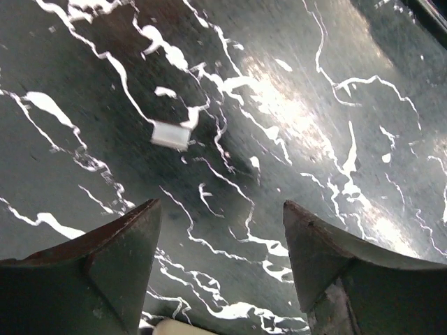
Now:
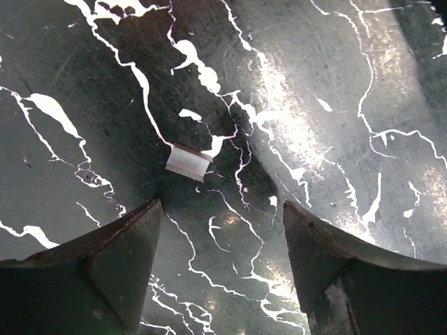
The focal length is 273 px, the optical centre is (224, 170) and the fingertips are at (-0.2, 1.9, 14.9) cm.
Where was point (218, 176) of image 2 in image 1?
[199, 145]
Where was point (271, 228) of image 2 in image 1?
[258, 188]
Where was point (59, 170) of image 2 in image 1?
[60, 159]
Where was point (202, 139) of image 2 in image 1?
[179, 113]
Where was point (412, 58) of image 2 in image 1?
[355, 10]
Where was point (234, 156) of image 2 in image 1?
[210, 124]
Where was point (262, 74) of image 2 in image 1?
[222, 45]
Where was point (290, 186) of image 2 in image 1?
[268, 145]
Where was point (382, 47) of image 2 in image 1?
[325, 3]
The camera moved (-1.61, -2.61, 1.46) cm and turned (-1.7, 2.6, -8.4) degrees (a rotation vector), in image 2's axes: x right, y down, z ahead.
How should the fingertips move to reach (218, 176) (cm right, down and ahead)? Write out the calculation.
Match in image 1: (199, 145)
Lens distortion: small
With the camera's turn undone = (199, 145) rotated by (1.7, -2.6, 8.4) degrees = (191, 132)
Disparity in y = 132 - 176 = -44 px
Pixels from centre = 132 - 170 = -38 px
Depth = (focal length * move down - pixels from centre * move ahead) / disparity = (273 * (-2.61) - (-38) * 1.46) / (-44) = (-712.53 - (-55.48)) / (-44) = -657.05 / (-44) = 14.9 cm
Right of the camera = (x - centre x) * depth / focal length = (218 - 224) * 14.9 / 273 = -0.3 cm
Down from the camera = (y - centre y) * depth / focal length = (176 - 170) * 14.9 / 273 = 0.3 cm
From the fingertips = (right, down, depth) - fingertips = (-0.3, 0.3, 14.9) - (-0.2, 1.9, 14.9) = (-0.1, -1.6, 0.0) cm
Between the fingers? maybe
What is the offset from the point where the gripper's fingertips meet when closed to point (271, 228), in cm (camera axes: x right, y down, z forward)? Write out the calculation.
Match in image 1: (258, 188)
Lens distortion: small
With the camera's turn undone = (258, 188) rotated by (1.7, -2.6, 8.4) degrees = (243, 184)
Disparity in y = 184 - 228 = -44 px
Pixels from centre = 184 - 170 = 14 px
Depth = (focal length * move down - pixels from centre * move ahead) / disparity = (273 * (-2.61) - 14 * 1.46) / (-44) = (-712.53 - 20.44) / (-44) = -732.97 / (-44) = 16.7 cm
Right of the camera = (x - centre x) * depth / focal length = (271 - 224) * 16.7 / 273 = 2.9 cm
Down from the camera = (y - centre y) * depth / focal length = (228 - 170) * 16.7 / 273 = 3.5 cm
From the fingertips = (right, down, depth) - fingertips = (2.9, 3.5, 16.7) - (-0.2, 1.9, 14.9) = (3.1, 1.6, 1.8) cm
Between the fingers? no
